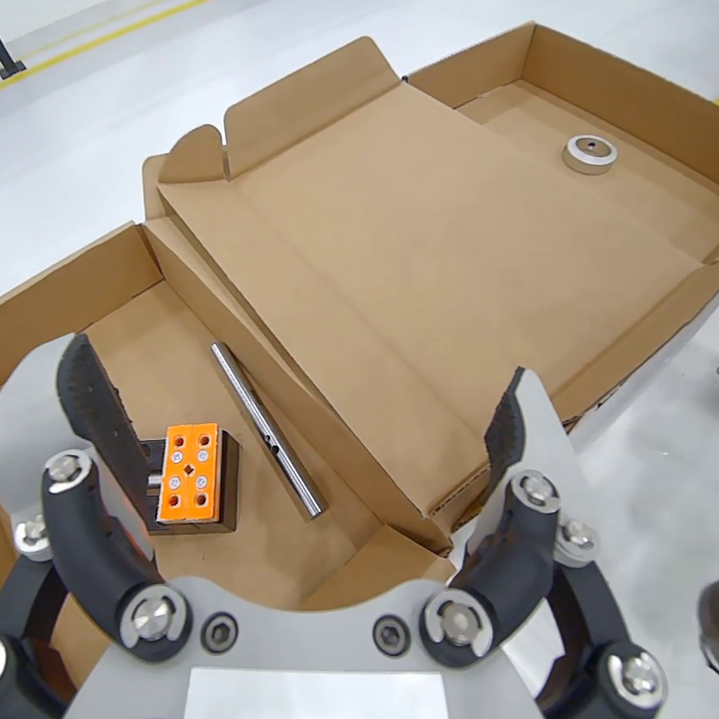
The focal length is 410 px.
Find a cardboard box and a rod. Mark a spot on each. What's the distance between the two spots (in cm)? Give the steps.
Cardboard box: at (435, 268), depth ~ 28.9 cm
Rod: at (269, 433), depth ~ 28.5 cm
Difference in the image plane ~ 16.5 cm
Depth difference = 28.9 - 28.5 = 0.4 cm
Total distance = sqrt(difference in the image plane**2 + depth difference**2) = sqrt(16.5**2 + 0.4**2) = 16.5 cm
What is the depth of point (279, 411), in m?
0.303
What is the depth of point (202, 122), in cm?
173.7
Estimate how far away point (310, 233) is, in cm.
32.0
